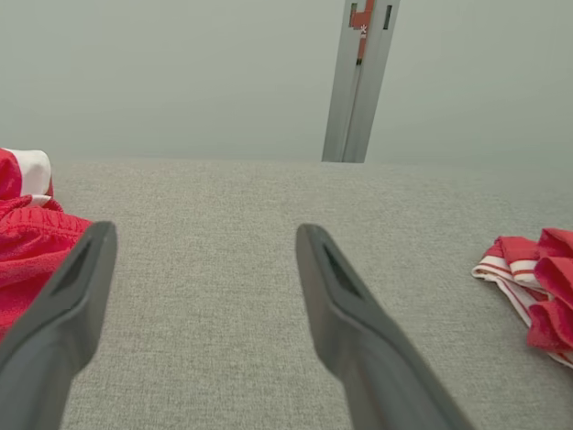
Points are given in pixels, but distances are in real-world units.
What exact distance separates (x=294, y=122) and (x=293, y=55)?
0.112 metres

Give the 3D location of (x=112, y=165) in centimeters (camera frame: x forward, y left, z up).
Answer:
(45.0, 18.4, 5.3)

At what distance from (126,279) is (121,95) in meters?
0.525

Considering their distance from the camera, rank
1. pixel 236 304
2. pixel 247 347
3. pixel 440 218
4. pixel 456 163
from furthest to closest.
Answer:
1. pixel 456 163
2. pixel 440 218
3. pixel 236 304
4. pixel 247 347

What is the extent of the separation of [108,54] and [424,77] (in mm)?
513

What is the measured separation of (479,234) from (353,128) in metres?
0.453

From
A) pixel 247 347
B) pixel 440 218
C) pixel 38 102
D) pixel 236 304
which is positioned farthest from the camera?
pixel 38 102

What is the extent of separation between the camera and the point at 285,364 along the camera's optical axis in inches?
9.87

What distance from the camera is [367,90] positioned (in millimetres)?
775

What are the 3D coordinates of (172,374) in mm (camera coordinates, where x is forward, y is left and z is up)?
(233, 60, -87)

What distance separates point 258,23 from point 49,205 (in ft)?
1.614

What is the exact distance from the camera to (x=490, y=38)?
75.7 cm

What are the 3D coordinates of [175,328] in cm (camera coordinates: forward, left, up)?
(25.9, 6.5, -6.8)

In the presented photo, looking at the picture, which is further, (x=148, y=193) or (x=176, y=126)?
(x=176, y=126)

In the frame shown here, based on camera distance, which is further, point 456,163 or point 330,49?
point 456,163

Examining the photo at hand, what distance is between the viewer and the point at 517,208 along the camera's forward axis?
437 mm

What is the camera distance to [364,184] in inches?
17.97

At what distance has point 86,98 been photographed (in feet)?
2.340

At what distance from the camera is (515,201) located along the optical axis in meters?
0.451

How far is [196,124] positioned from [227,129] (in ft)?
0.182

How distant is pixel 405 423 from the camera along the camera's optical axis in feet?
0.223

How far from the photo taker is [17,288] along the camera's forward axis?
22.5 centimetres

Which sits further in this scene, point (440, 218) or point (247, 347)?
point (440, 218)
